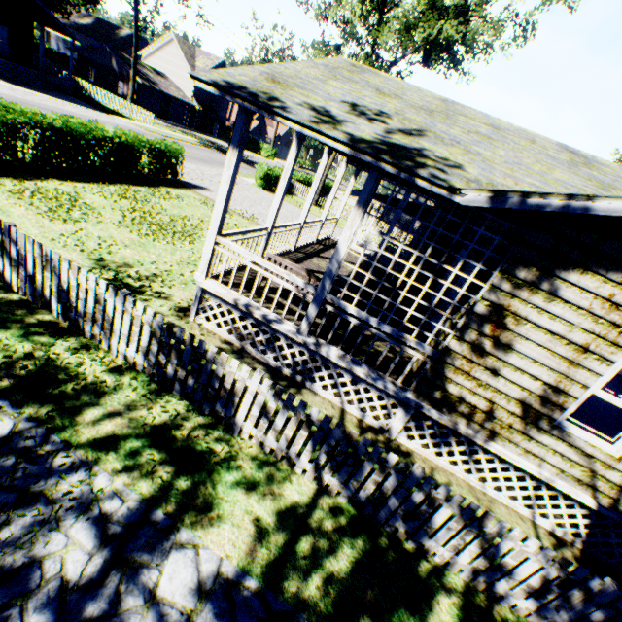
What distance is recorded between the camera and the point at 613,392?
11.8 m

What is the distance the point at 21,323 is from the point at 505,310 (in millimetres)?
7930

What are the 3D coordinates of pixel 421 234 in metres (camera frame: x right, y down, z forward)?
(3.57, -2.47, 10.06)

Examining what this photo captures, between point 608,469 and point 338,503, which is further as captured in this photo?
point 608,469

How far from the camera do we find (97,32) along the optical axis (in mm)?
67625

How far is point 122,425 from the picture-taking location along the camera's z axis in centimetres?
440

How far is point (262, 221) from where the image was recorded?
17469mm

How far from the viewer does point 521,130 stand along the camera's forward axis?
7.91m

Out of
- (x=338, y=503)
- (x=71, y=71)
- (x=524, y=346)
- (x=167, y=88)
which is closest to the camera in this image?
(x=338, y=503)

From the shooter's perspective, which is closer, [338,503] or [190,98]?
[338,503]

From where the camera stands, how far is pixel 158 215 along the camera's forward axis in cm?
1197

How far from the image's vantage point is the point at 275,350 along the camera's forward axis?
7.37 meters

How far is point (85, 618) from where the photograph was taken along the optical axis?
9.07ft

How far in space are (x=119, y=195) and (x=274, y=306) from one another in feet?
31.8

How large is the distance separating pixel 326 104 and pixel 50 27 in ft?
120

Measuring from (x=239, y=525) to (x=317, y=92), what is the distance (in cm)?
705

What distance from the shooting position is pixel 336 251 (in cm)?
550

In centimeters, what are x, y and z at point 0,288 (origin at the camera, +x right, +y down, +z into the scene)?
(-569, -42, 570)

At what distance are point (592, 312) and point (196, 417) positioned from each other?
618 centimetres

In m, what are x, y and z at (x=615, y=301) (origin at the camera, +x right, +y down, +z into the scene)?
(4.31, -0.13, 4.40)

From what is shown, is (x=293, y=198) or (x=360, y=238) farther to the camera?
(x=293, y=198)

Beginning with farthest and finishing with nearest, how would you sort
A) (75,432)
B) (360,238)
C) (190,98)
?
1. (190,98)
2. (360,238)
3. (75,432)

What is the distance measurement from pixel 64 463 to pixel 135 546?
1.32 meters
